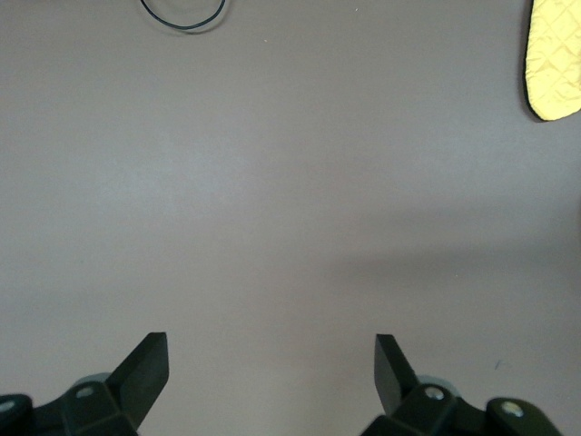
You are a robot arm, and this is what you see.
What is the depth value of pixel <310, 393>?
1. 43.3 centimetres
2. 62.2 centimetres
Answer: 2.
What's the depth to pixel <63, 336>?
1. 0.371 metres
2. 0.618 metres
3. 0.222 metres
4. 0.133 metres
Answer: 2.
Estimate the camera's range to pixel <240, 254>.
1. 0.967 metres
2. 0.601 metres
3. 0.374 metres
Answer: 2.
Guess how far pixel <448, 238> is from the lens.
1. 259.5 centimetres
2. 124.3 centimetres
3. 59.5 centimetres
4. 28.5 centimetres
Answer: 3.
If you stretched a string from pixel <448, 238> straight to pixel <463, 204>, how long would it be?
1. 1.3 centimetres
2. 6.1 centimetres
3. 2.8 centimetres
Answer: 2.
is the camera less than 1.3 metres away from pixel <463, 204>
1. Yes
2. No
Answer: 1.
